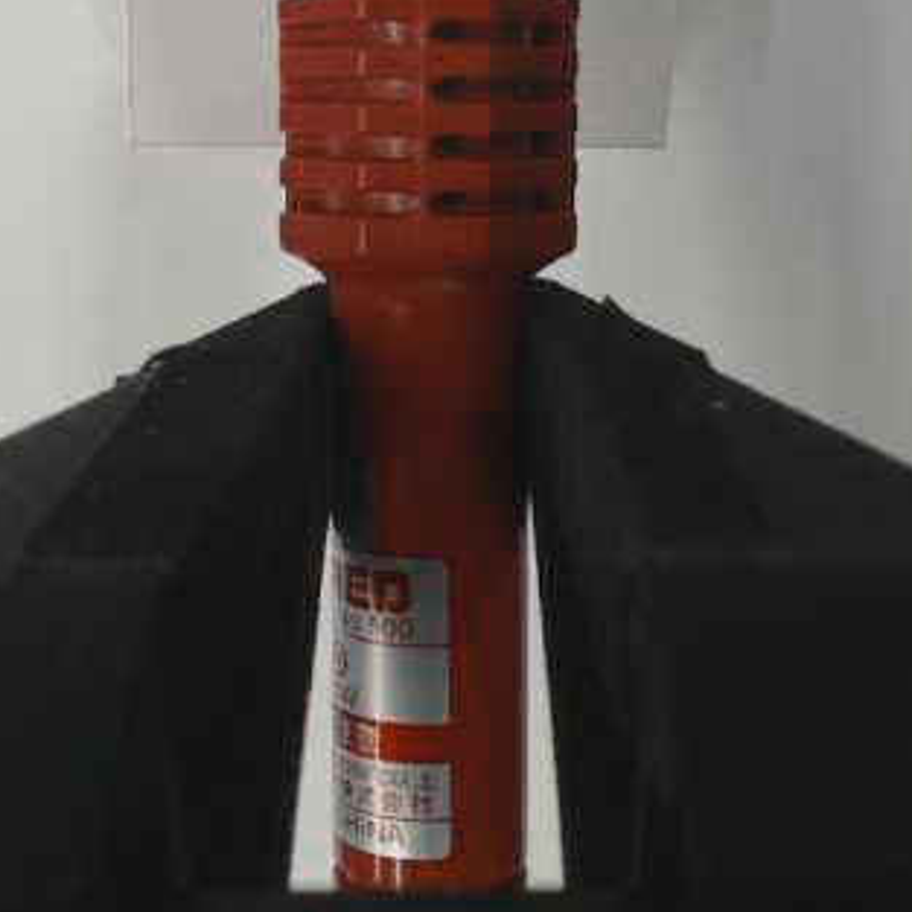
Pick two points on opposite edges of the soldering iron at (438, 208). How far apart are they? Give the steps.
Physical span ≈ 2.4 cm
Edges: (284, 208), (575, 208)
Apparent span = 575 - 284 = 291 px
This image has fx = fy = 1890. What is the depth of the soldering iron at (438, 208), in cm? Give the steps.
Distance from the camera = focal length × physical span / apparent span = 1890 × 2.4 / 291 = 15.6 cm
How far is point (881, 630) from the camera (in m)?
0.08
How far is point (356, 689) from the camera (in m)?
0.15
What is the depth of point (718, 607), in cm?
8.0
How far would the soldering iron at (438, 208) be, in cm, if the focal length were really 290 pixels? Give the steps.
Distance from the camera = focal length × physical span / apparent span = 290 × 2.4 / 291 = 2.4 cm
